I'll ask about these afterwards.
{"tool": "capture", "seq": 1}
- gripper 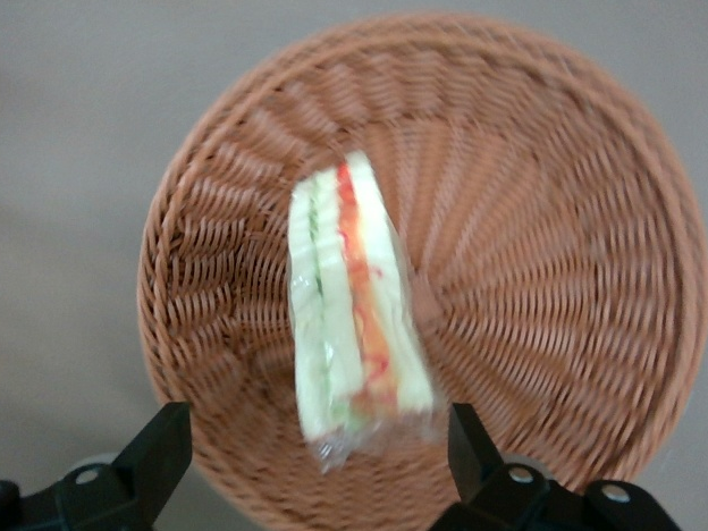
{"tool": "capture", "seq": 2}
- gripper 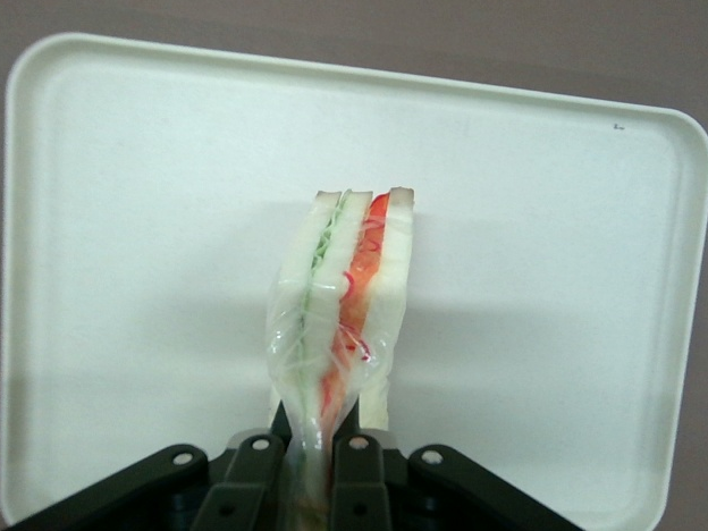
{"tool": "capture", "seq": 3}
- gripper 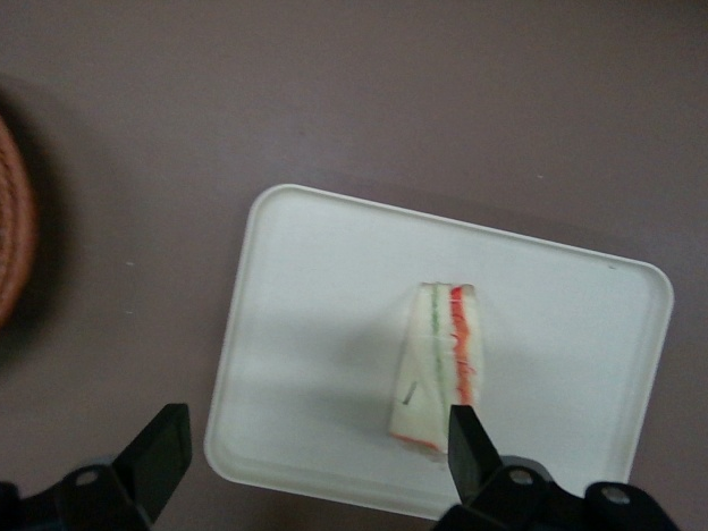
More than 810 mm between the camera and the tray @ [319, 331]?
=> no
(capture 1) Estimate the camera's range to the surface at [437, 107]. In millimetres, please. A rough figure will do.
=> roughly 245 mm
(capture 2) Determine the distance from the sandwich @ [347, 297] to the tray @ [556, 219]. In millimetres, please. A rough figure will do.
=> roughly 167 mm
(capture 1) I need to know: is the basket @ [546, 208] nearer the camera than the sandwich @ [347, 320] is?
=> no
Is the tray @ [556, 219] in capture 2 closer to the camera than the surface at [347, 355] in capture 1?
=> no
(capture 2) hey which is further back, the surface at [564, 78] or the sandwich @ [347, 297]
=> the surface at [564, 78]
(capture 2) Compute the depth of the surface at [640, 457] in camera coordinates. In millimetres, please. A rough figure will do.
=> roughly 271 mm
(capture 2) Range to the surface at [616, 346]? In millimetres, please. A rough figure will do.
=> roughly 264 mm
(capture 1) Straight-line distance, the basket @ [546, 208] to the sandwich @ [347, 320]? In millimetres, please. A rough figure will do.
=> roughly 150 mm
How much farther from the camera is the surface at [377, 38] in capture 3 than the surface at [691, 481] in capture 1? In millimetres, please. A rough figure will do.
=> 89 mm
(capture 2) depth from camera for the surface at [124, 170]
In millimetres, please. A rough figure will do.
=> roughly 229 mm
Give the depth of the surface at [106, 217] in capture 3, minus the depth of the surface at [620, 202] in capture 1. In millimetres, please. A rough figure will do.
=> 147 mm
